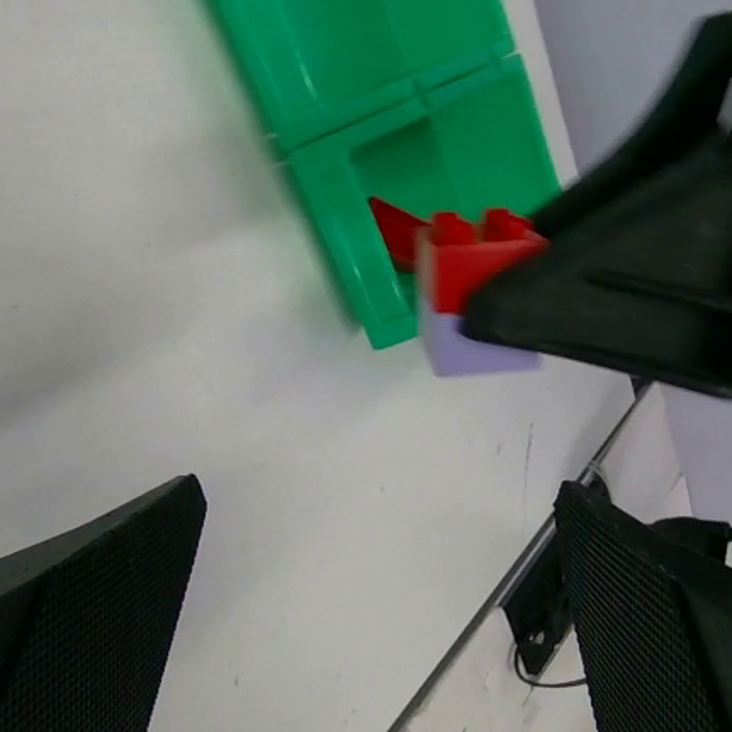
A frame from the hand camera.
Estimate the distance from the camera to the green compartment tray located at (326, 63). In cm, please. Reply in plain English.
The depth is 40.7 cm.

pointing line of jaws within 5 cm of the red lego brick located at (462, 255)
(Y/N)
Y

Must the end effector translate rightward to align with the green compartment tray located at (326, 63)? (Y/N)
N

Would the gripper still be short of the red lego brick located at (462, 255) after advancing 10 cm in the direction it points? (Y/N)
N

